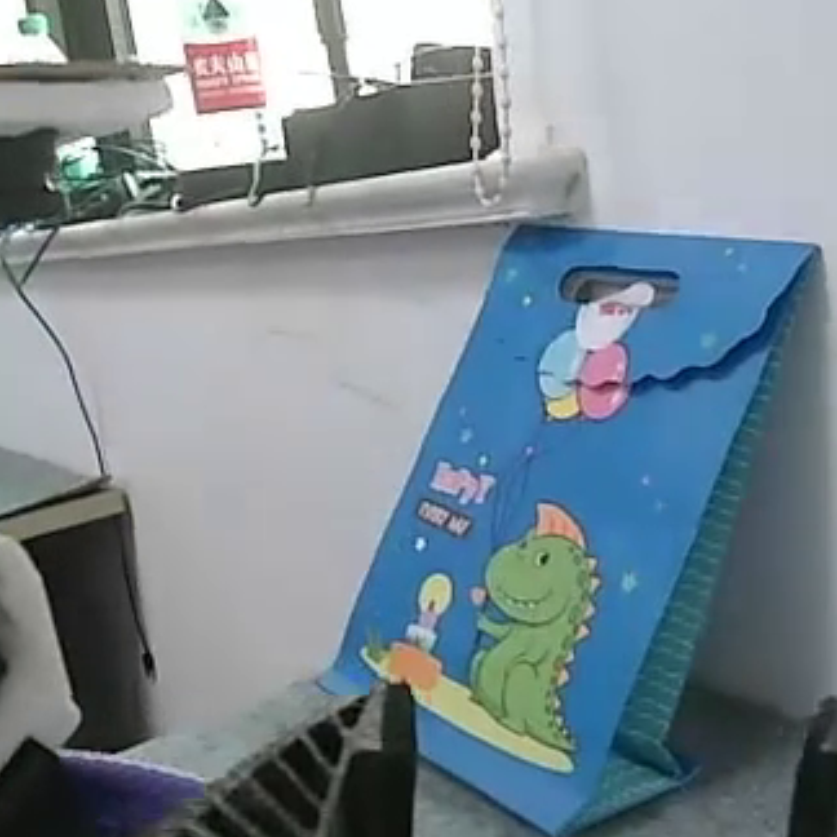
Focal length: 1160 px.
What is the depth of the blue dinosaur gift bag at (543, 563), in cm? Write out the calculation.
Physical size ~ 26.9 cm
Edge pixels: (490, 793), (622, 232)
Size in pixels = sqrt((622 - 490)**2 + (793 - 232)**2) = 576 px
Distance from the camera = focal length * physical size / size in pixels = 1160 * 26.9 / 576 = 54.2 cm
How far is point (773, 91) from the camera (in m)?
0.49
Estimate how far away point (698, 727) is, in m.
0.55
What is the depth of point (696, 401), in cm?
49.5
